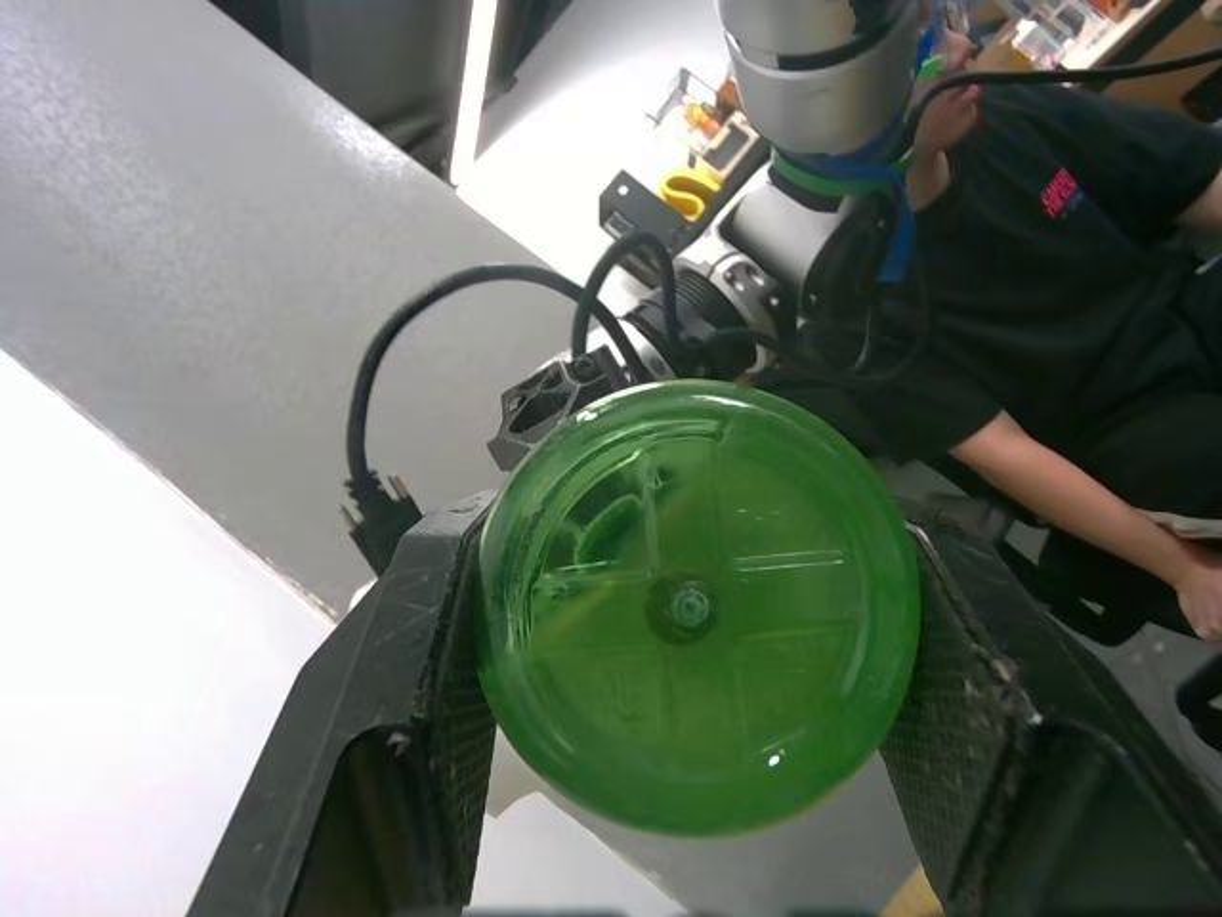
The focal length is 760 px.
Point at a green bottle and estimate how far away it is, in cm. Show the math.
Position in the image: (701, 621)
Edge pixels: (699, 383), (699, 833)
Apparent size = 833 - 383 = 450 px
True size ~ 4.4 cm
Depth = focal length * true size / apparent size = 760 * 4.4 / 450 = 7.4 cm
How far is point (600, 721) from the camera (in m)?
0.074
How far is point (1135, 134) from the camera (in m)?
0.922
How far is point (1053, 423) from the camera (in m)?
0.938
